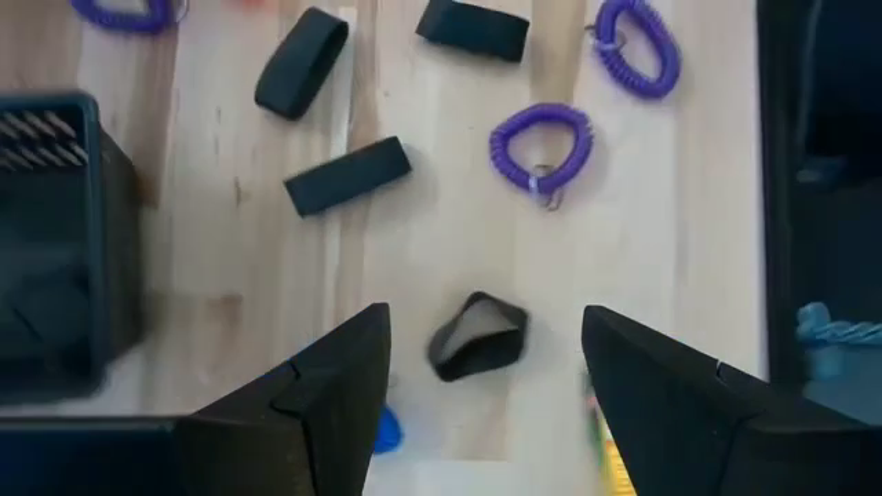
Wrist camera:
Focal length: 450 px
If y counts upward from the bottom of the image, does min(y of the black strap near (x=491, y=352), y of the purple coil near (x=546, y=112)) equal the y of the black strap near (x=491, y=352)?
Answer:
yes
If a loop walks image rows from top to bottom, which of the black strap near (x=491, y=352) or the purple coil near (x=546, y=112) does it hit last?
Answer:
the black strap
